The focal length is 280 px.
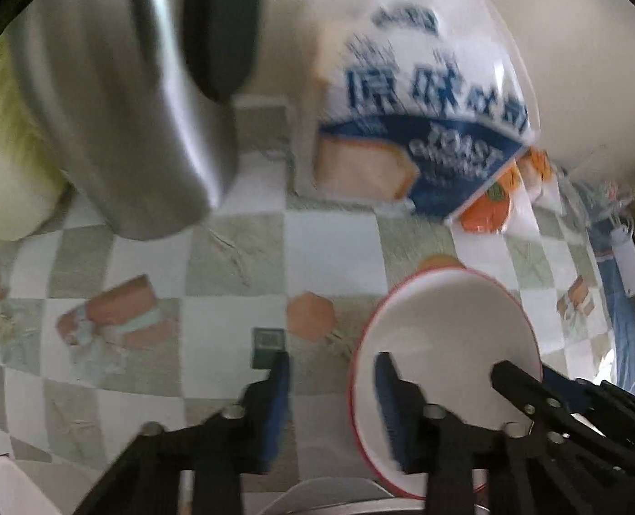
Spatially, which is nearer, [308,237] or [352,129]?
[352,129]

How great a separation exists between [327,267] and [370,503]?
5.56 inches

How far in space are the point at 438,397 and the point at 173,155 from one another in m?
0.210

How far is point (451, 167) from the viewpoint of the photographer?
14.5 cm

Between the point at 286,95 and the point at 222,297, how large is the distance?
207mm

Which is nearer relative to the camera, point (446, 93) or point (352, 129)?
point (446, 93)

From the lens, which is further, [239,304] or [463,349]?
[239,304]

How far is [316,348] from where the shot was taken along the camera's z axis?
0.527ft

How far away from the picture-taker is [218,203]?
0.623 ft

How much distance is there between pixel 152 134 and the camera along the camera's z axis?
0.372 ft

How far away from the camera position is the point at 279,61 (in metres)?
0.211

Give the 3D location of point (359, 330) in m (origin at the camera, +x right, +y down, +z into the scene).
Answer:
(0.026, 0.045, 0.169)

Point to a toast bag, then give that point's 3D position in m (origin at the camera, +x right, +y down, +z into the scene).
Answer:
(422,127), at (0.051, -0.067, 0.122)

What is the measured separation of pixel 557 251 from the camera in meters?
0.233

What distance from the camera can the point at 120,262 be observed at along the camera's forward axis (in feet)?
0.540

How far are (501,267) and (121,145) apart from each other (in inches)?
11.24

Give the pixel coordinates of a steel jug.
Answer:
(117, 113)

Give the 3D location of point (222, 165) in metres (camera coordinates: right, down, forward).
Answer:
(-0.065, -0.064, 0.176)

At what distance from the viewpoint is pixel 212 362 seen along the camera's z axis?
0.487 feet
